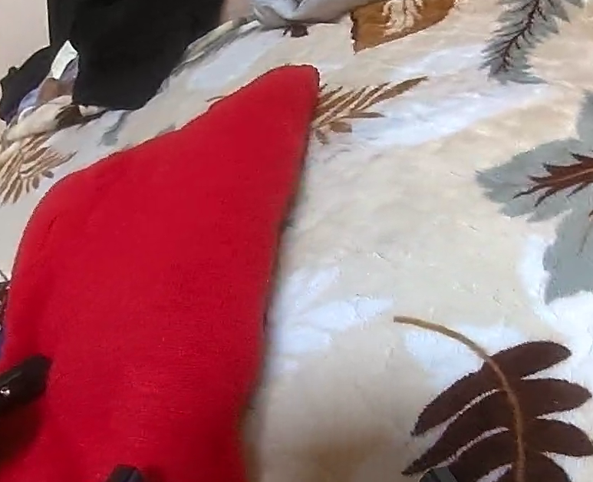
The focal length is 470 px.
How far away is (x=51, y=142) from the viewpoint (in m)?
0.556

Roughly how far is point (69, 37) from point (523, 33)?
624mm

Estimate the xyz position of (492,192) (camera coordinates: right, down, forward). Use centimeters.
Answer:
(8.9, -2.6, 20.5)

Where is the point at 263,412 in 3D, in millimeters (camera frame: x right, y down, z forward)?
(-13, 66, 174)

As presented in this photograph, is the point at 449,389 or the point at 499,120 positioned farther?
the point at 499,120

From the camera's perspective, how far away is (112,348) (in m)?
0.180

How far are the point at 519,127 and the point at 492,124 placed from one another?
0.016 m

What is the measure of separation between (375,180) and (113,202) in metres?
0.146

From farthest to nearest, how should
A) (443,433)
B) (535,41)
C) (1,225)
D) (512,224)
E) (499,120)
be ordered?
(1,225), (535,41), (499,120), (512,224), (443,433)

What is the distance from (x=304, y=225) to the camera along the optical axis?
24.4 cm

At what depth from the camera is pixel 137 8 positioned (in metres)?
0.510

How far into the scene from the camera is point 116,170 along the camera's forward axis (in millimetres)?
287

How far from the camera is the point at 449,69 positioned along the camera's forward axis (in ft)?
0.961

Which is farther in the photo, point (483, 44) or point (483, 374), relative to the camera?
point (483, 44)

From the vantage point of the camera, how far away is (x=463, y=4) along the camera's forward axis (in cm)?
33.1

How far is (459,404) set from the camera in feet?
0.470

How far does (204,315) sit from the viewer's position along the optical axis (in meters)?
0.181

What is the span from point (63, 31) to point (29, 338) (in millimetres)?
737

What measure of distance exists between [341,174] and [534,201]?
4.13 inches

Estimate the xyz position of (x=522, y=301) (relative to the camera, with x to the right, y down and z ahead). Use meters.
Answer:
(0.084, 0.019, 0.161)

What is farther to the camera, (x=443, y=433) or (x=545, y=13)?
(x=545, y=13)

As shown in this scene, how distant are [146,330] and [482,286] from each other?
13.3 cm

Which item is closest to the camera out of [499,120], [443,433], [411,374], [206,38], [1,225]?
[443,433]
